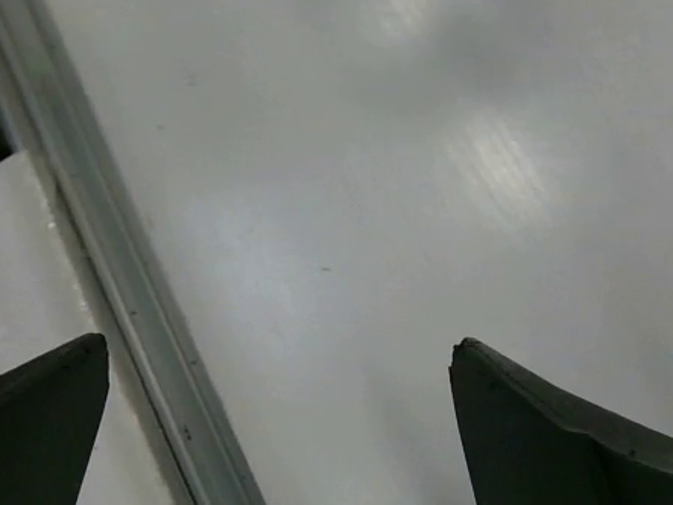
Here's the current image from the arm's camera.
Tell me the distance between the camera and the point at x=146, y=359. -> ~16.9 inches
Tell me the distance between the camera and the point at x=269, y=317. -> ~15.3 inches
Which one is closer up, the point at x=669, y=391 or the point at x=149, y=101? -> the point at x=669, y=391
